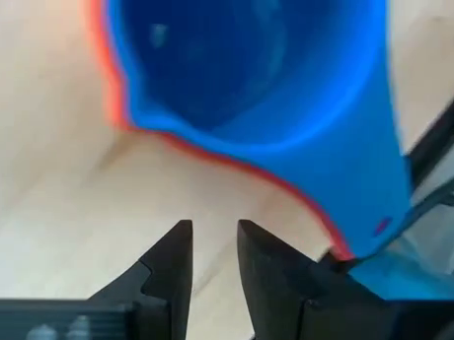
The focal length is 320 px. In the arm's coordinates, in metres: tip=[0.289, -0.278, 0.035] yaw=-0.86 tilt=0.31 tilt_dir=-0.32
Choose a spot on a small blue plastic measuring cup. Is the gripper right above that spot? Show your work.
Small blue plastic measuring cup: pixel (256, 68)
Going straight down, the gripper lands at: (187, 204)
Error right in the image: about 0.025 m
Error up in the image: about 0.060 m
Image right, in the arm's axes = (cos(yaw), sin(yaw)) = (cos(-0.86), sin(-0.86)) = (0.652, -0.758)
Image up, in the arm's axes = (-sin(yaw), cos(yaw)) = (0.758, 0.652)
Move = error right * image right + error up * image up = 0.025 * (0.652, -0.758) + 0.060 * (0.758, 0.652) = (0.062, 0.020) m
Goal = tip + move = (0.289, -0.278) + (0.062, 0.020) = (0.351, -0.258) m
Distance to move = sqrt(0.062^2 + 0.020^2) = 0.065 m
Lined up (within 0.02 m)? 0.065 >= 0.02, so no
